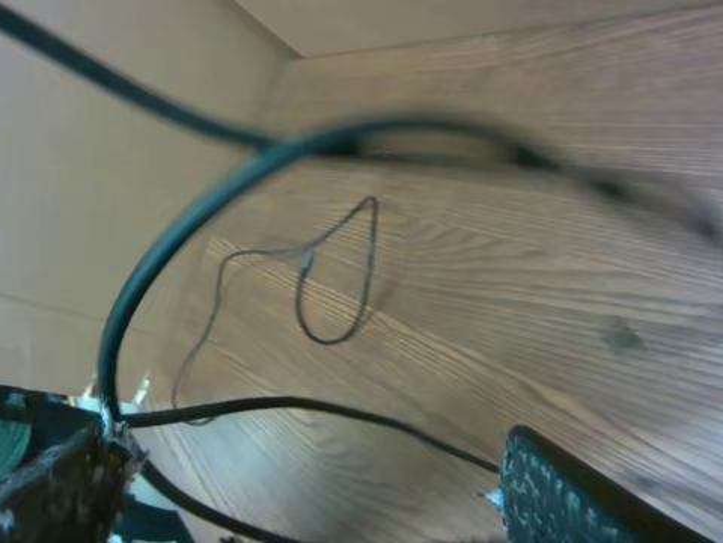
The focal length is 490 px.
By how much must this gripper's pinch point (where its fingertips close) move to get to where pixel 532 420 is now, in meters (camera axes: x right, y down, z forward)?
(0.161, 0.099, 0.359)

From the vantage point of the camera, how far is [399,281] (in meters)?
0.60

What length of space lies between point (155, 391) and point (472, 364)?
66.2cm

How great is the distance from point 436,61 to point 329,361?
43.6 cm

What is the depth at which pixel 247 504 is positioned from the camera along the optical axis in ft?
2.15

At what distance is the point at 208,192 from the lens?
939 millimetres

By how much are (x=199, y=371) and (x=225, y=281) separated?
0.541ft

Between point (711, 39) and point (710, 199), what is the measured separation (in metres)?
0.15

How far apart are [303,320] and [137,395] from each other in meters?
0.47

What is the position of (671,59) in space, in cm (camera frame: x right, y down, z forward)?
(28.6, -19.7, 47.5)

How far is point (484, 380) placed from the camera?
494 mm

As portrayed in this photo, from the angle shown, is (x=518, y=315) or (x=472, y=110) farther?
(x=472, y=110)

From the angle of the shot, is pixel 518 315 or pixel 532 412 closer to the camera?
pixel 532 412

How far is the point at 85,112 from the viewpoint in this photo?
76.3 cm

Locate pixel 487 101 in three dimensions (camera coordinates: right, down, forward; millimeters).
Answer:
(150, -205, 602)

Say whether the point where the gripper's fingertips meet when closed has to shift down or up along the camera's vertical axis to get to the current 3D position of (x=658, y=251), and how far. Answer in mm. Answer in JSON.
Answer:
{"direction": "up", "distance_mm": 51}

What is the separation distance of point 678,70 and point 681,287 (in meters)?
0.21

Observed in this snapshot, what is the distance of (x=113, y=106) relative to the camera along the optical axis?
0.79 meters

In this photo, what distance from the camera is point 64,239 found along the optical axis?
0.79 metres

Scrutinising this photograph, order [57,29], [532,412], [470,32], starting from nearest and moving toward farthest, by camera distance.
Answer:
[532,412], [470,32], [57,29]

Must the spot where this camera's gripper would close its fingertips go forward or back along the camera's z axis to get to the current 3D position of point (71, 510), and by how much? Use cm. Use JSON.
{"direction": "back", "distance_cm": 2.0}

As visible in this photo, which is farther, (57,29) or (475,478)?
(57,29)

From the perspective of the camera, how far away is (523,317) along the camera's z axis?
1.606 feet

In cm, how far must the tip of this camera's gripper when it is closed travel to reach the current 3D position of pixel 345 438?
51.6

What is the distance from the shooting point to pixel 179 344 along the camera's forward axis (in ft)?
2.97

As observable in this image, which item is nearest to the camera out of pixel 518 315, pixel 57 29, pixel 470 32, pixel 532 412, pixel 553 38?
pixel 532 412

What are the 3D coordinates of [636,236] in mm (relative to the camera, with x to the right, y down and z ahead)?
(239, -31, 446)
